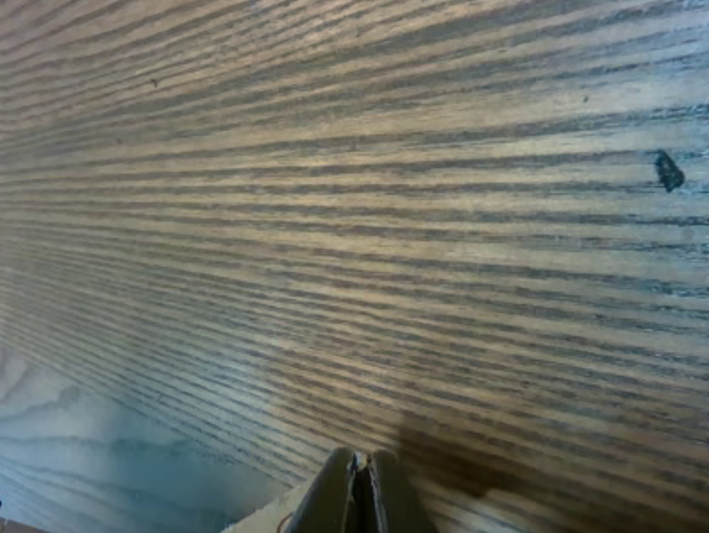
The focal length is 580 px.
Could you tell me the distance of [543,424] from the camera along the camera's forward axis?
0.085m

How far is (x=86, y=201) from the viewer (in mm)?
176

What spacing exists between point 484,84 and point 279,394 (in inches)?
3.09

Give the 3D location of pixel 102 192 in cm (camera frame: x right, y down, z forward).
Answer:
(-7.3, -2.1, 16.8)

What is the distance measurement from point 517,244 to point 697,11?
0.114 feet

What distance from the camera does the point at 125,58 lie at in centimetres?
14.6

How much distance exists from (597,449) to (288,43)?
85 millimetres

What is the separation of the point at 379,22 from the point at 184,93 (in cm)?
5.8

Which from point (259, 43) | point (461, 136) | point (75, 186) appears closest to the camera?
point (461, 136)

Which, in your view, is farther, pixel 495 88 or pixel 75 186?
pixel 75 186

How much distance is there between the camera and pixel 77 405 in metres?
0.211

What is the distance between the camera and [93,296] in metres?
0.185

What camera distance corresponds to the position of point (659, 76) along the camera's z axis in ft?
0.218

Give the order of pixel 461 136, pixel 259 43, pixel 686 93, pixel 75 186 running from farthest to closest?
pixel 75 186 → pixel 259 43 → pixel 461 136 → pixel 686 93

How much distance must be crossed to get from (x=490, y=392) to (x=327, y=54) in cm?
6.3

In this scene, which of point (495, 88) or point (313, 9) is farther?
point (313, 9)

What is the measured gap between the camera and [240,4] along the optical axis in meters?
0.113

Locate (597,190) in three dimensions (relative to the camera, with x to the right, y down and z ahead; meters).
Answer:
(0.031, -0.010, 0.074)

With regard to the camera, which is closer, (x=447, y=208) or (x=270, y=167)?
(x=447, y=208)

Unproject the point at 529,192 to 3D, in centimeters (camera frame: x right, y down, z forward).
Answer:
(2.4, -1.0, 8.0)

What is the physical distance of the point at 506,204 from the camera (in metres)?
0.083

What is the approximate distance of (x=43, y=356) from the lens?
226 mm
